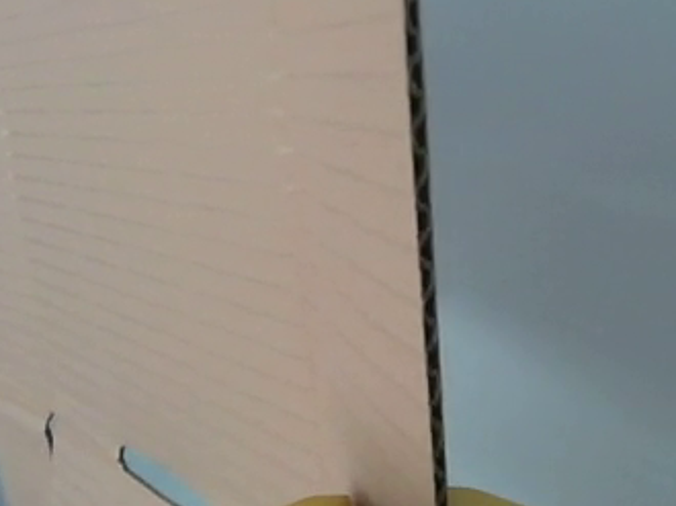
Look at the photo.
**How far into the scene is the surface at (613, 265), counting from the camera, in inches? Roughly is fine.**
~12 inches

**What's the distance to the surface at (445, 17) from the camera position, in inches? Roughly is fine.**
~18 inches

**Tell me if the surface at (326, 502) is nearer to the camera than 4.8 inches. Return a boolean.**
true

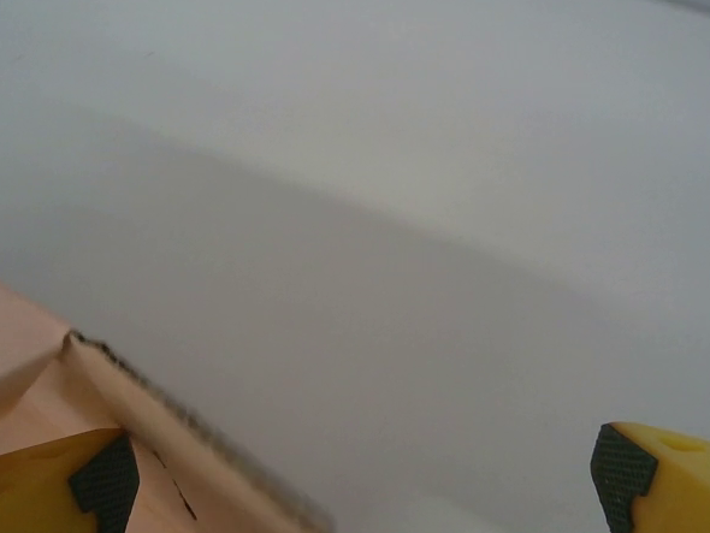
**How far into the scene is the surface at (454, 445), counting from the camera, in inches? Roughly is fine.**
~8 inches

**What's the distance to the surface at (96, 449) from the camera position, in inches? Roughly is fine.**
~3 inches

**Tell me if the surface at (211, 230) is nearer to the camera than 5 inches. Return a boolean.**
false

